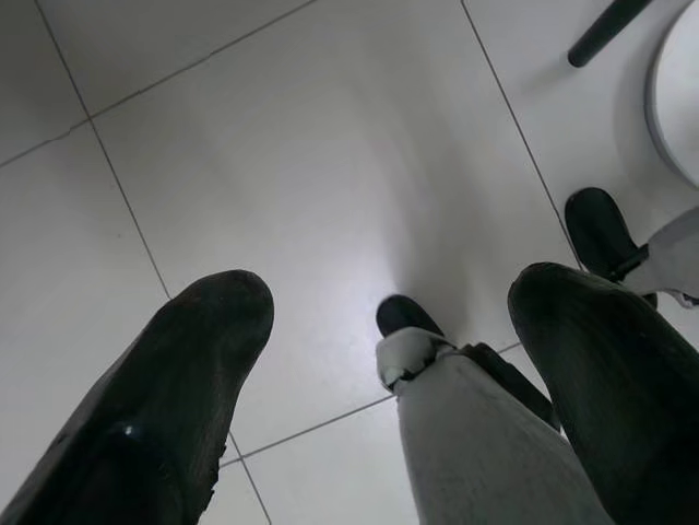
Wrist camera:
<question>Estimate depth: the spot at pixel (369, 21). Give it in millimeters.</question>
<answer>607 mm</answer>
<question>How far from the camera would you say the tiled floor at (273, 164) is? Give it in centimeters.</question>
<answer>62.8 cm</answer>
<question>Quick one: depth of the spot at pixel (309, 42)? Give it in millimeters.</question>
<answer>615 mm</answer>
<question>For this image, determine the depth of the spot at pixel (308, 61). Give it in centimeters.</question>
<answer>61.6 cm</answer>
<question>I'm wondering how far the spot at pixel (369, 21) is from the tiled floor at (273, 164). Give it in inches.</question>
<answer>9.3 in</answer>
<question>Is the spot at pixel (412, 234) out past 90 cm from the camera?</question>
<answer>No</answer>
